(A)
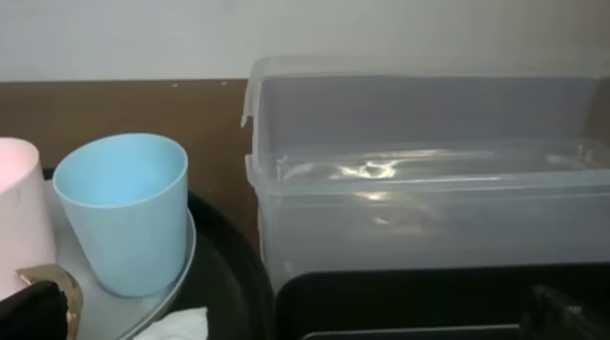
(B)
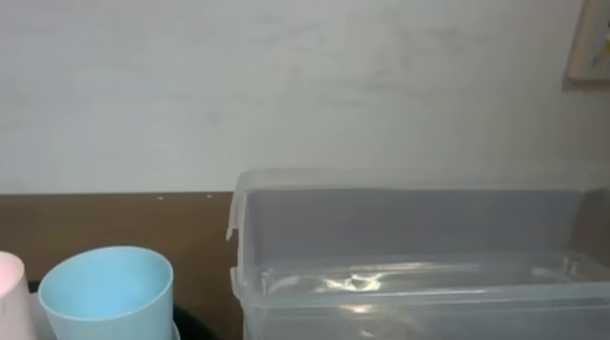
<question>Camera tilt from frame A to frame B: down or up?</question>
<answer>up</answer>
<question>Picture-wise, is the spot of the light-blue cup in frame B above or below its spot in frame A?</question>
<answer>below</answer>
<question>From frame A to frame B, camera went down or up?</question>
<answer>up</answer>
